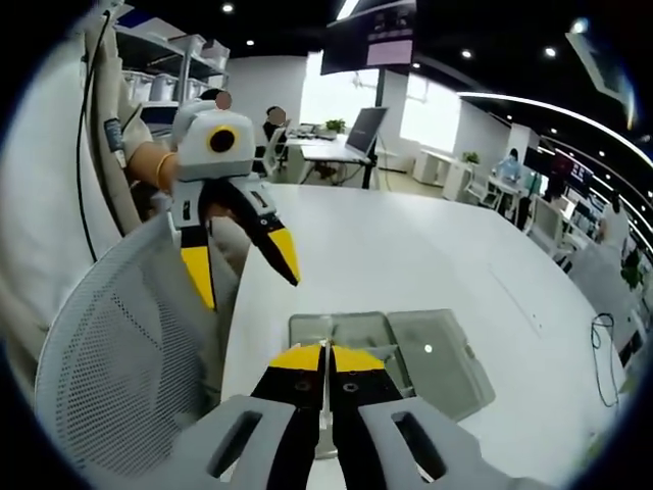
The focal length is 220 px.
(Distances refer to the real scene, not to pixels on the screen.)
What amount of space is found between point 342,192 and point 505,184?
3701 millimetres

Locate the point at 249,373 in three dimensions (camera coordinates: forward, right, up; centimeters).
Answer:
(20.5, -8.9, -14.1)

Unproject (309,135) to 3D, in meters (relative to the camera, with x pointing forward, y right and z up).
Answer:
(2.711, -0.249, 1.593)

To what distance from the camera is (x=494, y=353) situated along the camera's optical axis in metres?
0.24

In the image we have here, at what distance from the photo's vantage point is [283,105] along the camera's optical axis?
12.305 ft

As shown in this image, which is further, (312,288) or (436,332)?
(312,288)

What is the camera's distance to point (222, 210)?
0.21m

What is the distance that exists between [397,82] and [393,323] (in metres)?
5.37

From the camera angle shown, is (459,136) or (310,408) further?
(459,136)

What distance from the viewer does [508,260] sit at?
49.2 centimetres

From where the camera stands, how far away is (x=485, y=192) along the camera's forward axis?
2583 mm

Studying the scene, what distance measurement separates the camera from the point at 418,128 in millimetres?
4144

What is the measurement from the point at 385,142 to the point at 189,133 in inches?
197.68

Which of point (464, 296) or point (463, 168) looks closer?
point (464, 296)

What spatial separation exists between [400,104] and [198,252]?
529.4 cm

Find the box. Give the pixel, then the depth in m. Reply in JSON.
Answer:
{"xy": [429, 357], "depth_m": 0.215}

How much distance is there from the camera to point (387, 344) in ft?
0.77

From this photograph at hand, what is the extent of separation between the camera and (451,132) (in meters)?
4.13
